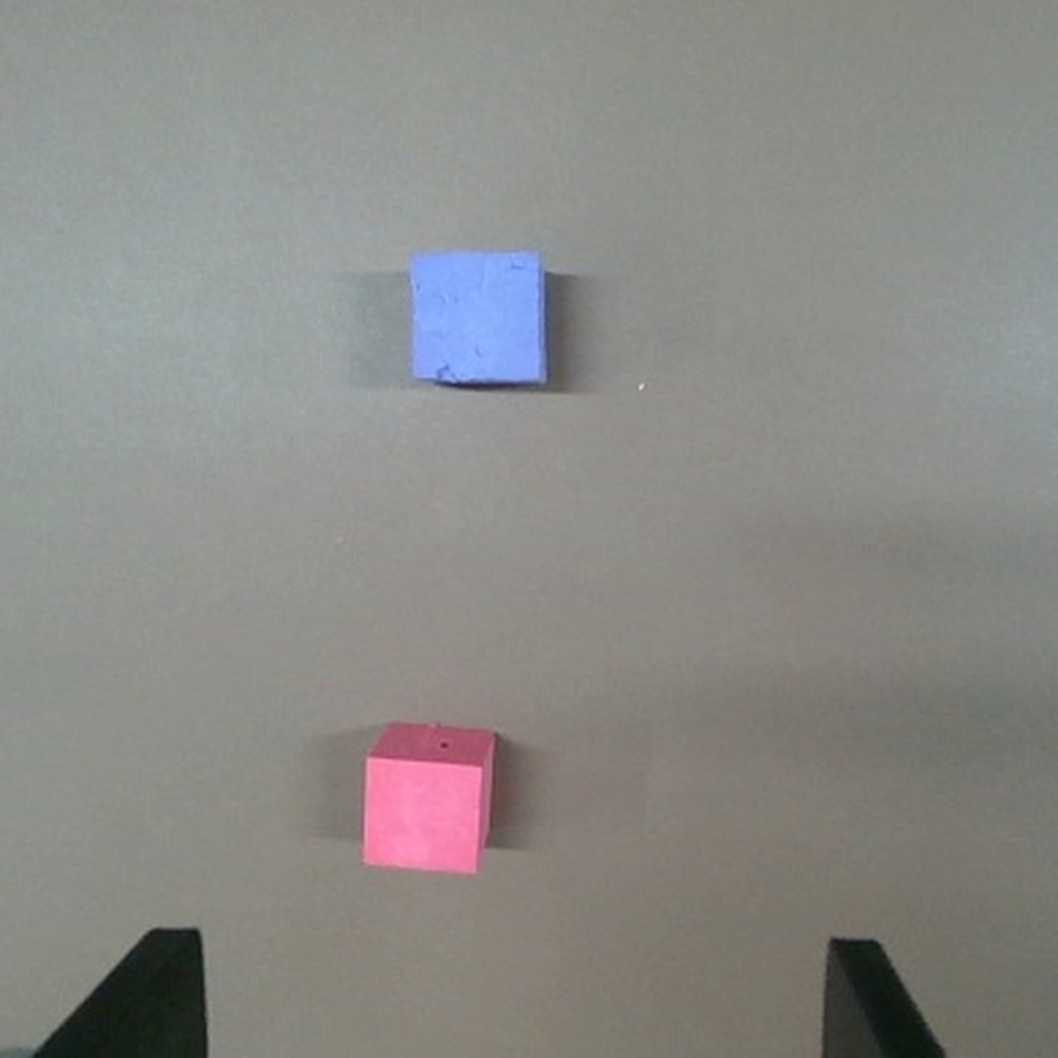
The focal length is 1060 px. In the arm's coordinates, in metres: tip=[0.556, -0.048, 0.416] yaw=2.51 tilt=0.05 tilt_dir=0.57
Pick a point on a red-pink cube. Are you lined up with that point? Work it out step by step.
Red-pink cube: pixel (425, 803)
Where the gripper would land: (577, 611)
Error right in the image ≈ -0.078 m
Error up in the image ≈ -0.091 m
Image right, in the arm's axes = (cos(yaw), sin(yaw)) = (cos(2.51), sin(2.51)) = (-0.807, 0.590)
Image up, in the arm's axes = (-sin(yaw), cos(yaw)) = (-0.590, -0.807)
Move = error right × image right + error up × image up = -0.078 × (-0.807, 0.590) + (-0.091) × (-0.590, -0.807) = (0.117, 0.027) m
Goal = tip + move = (0.556, -0.048) + (0.117, 0.027) = (0.673, -0.021) m
Distance to move = √(0.117² + 0.027²) = 0.120 m
Lined up (within 0.02 m)? 0.120 ≥ 0.02, so no
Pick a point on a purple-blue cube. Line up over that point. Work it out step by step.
Purple-blue cube: pixel (474, 300)
Where the gripper would land: (577, 611)
Error right in the image ≈ -0.045 m
Error up in the image ≈ 0.158 m
Image right, in the arm's axes = (cos(yaw), sin(yaw)) = (cos(2.51), sin(2.51)) = (-0.807, 0.590)
Image up, in the arm's axes = (-sin(yaw), cos(yaw)) = (-0.590, -0.807)
Move = error right × image right + error up × image up = -0.045 × (-0.807, 0.590) + 0.158 × (-0.590, -0.807) = (-0.057, -0.154) m
Goal = tip + move = (0.556, -0.048) + (-0.057, -0.154) = (0.499, -0.202) m
Distance to move = √((-0.057)² + (-0.154)²) = 0.164 m
Lined up before the move (within 0.02 m)? 0.164 ≥ 0.02, so no
